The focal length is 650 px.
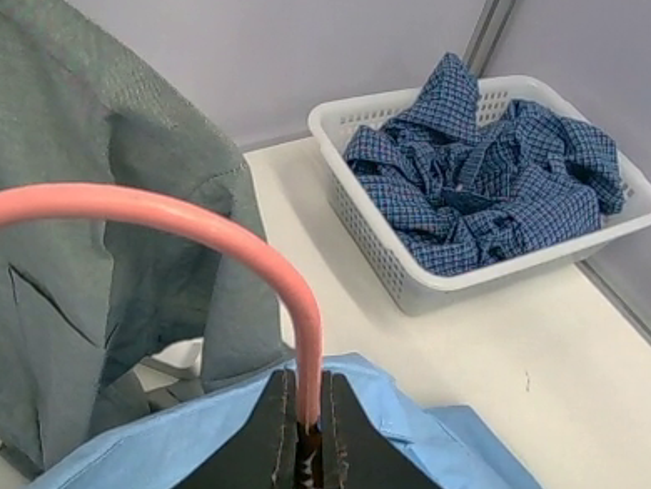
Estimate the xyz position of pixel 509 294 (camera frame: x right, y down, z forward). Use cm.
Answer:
(20.7, 5.7, 73.0)

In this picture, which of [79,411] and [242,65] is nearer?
[79,411]

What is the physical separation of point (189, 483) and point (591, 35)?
82.7 centimetres

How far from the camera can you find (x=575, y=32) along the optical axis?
31.69 inches

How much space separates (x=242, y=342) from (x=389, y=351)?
337mm

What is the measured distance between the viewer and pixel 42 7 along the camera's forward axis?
0.256 metres

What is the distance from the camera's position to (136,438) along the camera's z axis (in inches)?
12.50

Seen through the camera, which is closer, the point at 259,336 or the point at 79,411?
the point at 259,336

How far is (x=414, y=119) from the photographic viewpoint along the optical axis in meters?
0.745

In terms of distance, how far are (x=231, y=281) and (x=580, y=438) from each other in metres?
0.460

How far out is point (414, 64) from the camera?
35.24 inches

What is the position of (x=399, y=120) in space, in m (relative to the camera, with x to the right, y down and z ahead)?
(0.083, -0.137, 0.748)

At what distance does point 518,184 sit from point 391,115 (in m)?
0.167

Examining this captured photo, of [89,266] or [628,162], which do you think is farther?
[628,162]

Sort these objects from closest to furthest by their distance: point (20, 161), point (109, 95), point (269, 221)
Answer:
point (109, 95) → point (20, 161) → point (269, 221)

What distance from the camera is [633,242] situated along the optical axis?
80.5cm

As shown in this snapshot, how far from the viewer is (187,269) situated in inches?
14.31

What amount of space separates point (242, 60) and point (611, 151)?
0.420m

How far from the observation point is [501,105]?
2.772ft

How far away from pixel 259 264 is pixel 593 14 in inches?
31.40

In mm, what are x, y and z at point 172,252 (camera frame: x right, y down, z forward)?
(-81, 5, 346)

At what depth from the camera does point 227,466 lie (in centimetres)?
8.9

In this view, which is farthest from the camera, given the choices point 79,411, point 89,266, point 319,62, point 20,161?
point 319,62
